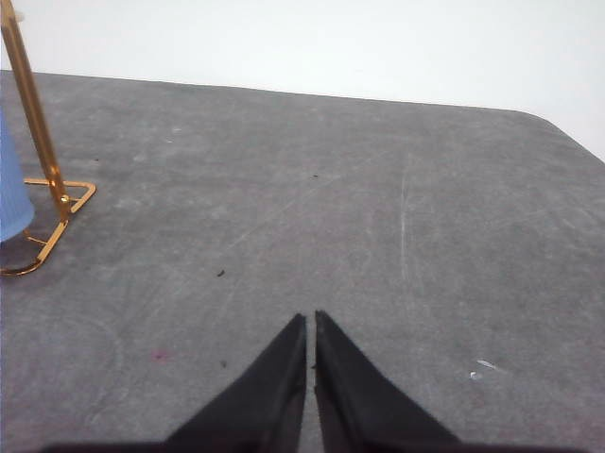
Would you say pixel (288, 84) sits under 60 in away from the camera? yep
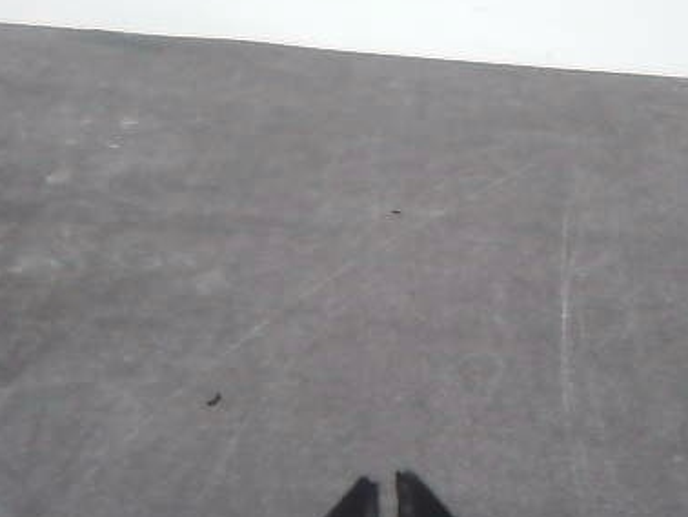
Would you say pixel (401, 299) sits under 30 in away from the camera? yep
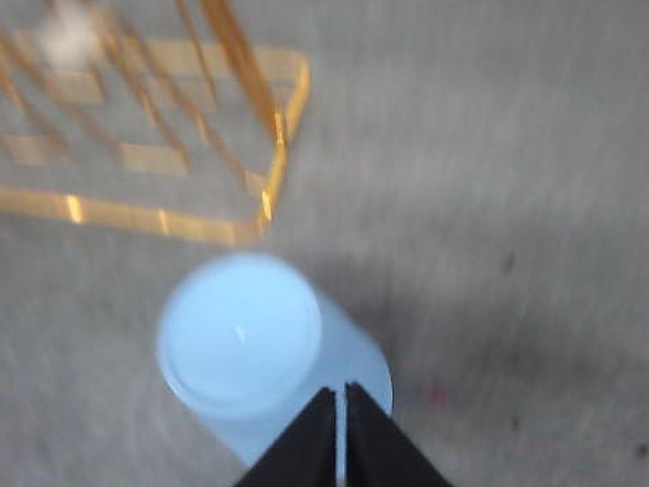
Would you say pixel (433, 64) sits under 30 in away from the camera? yep
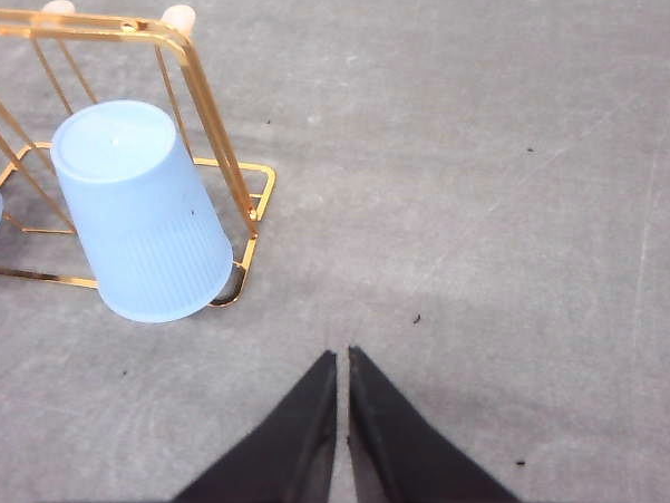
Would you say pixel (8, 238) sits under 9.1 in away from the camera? nope
